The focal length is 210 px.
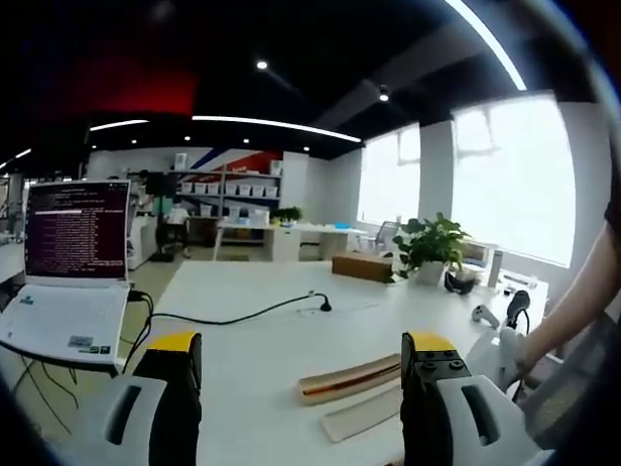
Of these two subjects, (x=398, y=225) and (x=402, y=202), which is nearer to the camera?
(x=398, y=225)

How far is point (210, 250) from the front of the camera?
457.0 cm

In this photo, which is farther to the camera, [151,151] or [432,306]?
[151,151]

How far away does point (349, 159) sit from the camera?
5292 millimetres

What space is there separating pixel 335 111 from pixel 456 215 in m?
2.844

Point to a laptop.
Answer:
[69,263]

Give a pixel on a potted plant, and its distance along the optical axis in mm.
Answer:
[432,243], 915 mm

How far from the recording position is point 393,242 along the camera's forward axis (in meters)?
1.065

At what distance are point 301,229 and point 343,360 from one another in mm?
2898

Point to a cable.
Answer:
[224, 322]

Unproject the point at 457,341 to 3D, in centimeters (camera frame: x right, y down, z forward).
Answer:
(41.8, 30.4, 44.1)

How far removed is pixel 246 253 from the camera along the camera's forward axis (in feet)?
14.121

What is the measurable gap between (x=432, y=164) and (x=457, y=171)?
17.68 inches

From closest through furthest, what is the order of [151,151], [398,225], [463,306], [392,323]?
[392,323] < [463,306] < [398,225] < [151,151]

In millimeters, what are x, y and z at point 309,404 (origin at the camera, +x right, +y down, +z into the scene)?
(0, 288, 273)

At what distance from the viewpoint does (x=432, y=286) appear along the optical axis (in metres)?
0.916

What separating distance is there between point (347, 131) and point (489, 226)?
3618 millimetres

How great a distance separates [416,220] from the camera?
102.3 cm

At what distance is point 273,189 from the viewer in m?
5.707

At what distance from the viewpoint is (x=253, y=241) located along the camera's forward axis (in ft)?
17.572
